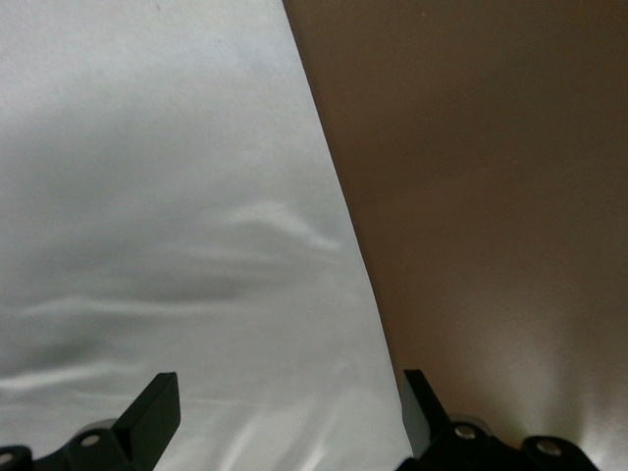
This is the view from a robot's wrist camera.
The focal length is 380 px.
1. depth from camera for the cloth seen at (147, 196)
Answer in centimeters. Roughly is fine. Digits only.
24
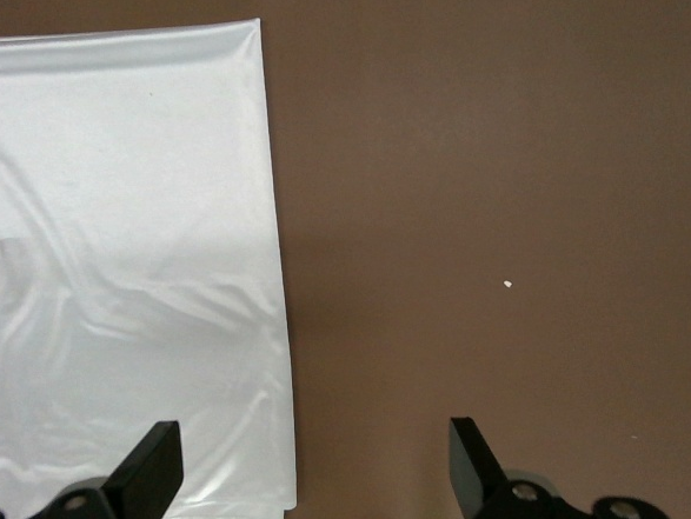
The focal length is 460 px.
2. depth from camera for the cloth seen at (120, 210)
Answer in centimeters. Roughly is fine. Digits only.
61
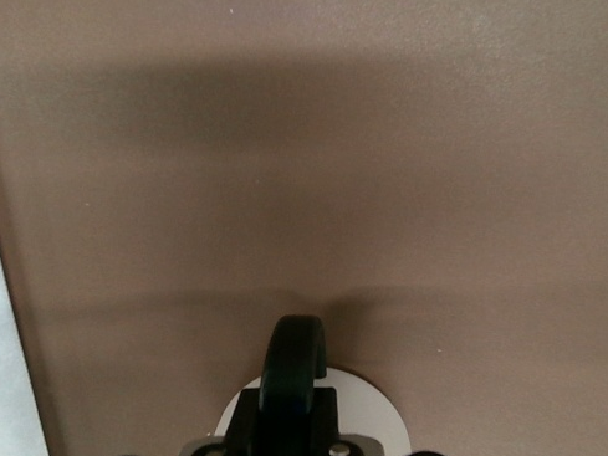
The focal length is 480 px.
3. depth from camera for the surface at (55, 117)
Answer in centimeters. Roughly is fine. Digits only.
19
